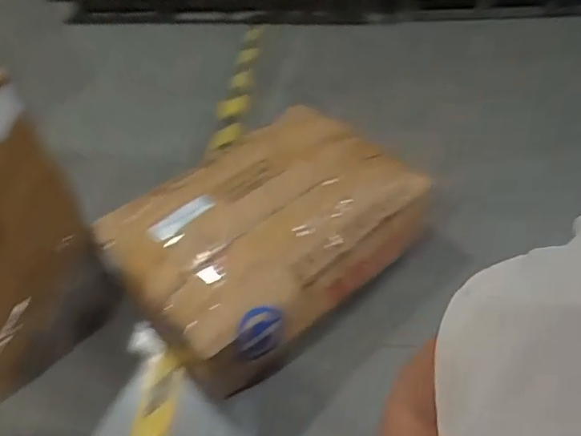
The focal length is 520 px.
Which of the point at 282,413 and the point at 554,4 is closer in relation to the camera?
the point at 282,413

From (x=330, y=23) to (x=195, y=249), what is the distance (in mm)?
1510

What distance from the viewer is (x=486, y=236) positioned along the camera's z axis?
143.0 centimetres

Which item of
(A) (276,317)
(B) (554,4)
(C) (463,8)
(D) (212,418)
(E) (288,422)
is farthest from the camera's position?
(C) (463,8)

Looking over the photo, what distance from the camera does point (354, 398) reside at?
1126 mm

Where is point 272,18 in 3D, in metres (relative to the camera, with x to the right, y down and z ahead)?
(-0.075, -0.846, 2.200)

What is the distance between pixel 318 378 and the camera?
1.267m

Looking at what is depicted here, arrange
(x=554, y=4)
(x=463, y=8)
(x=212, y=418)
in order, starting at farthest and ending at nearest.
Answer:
(x=463, y=8), (x=554, y=4), (x=212, y=418)

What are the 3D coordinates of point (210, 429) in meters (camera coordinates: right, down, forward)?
(-0.169, 0.446, 1.089)

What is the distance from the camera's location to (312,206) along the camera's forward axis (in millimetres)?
1134

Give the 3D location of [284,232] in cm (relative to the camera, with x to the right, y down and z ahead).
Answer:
(-1.2, 2.9, 108.2)

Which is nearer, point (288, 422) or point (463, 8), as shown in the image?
point (288, 422)

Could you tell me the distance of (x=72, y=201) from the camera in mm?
1327

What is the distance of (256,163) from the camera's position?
129.8 cm

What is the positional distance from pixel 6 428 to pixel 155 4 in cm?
167.0

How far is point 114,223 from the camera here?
116.6 centimetres

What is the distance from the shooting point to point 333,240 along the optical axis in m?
1.139

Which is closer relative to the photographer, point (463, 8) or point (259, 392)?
point (259, 392)

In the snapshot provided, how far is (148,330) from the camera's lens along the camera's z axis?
125.4 cm

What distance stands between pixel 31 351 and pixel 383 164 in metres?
0.975

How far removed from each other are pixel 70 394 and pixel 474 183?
41.35 inches

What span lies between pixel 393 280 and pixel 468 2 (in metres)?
1.380

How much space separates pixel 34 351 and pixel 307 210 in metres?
0.771
